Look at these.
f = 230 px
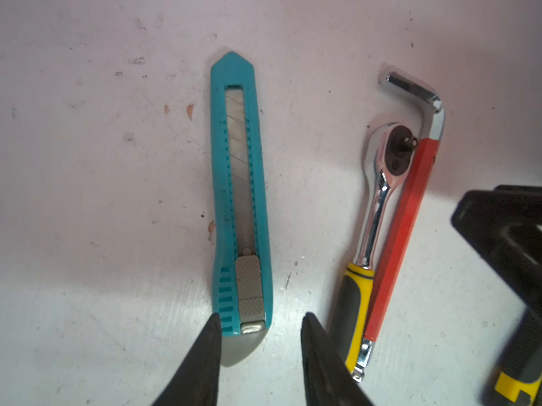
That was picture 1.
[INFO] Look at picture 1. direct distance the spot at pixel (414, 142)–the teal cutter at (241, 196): 11 cm.
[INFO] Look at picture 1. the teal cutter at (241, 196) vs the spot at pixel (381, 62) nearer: The teal cutter at (241, 196).
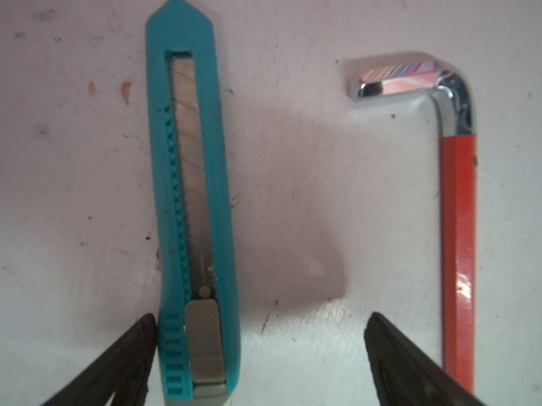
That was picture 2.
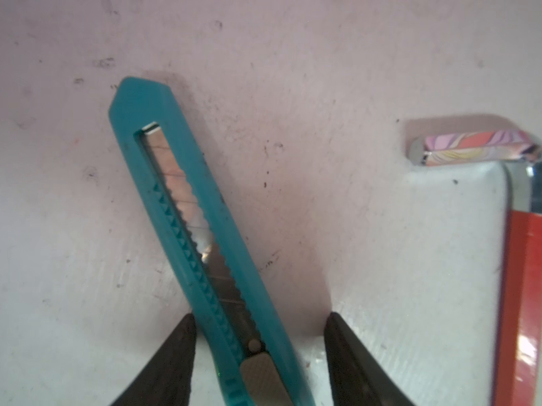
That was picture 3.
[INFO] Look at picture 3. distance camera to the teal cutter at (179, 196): 9 cm.
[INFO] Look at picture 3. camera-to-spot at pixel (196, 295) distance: 8 cm.
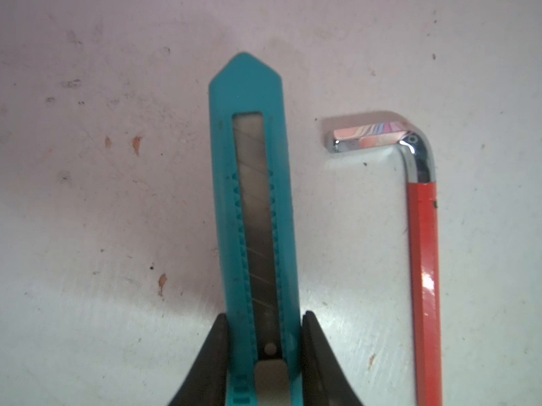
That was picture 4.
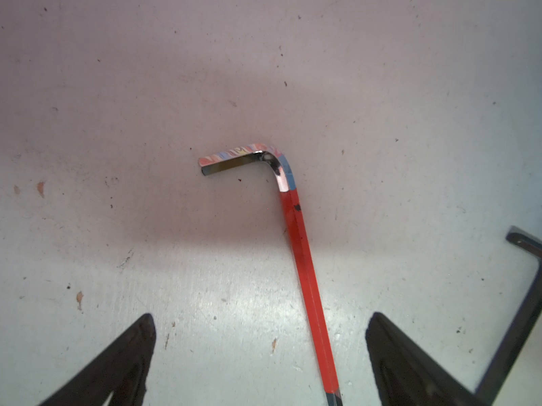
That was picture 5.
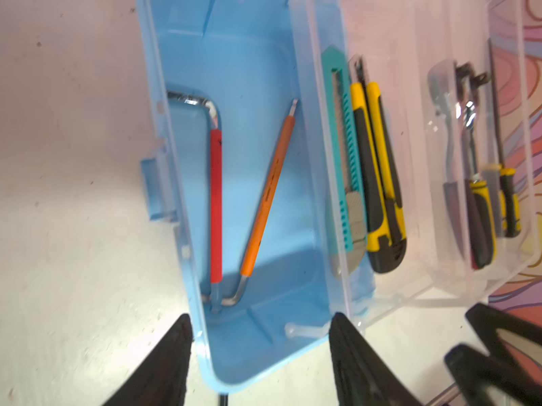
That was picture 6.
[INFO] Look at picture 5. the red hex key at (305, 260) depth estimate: 14 cm.
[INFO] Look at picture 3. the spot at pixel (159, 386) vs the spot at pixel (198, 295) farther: The spot at pixel (198, 295).
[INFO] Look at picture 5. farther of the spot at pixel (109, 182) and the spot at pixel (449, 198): The spot at pixel (449, 198).
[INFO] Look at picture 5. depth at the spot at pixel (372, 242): 15 cm.
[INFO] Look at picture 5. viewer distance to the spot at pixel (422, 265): 16 cm.
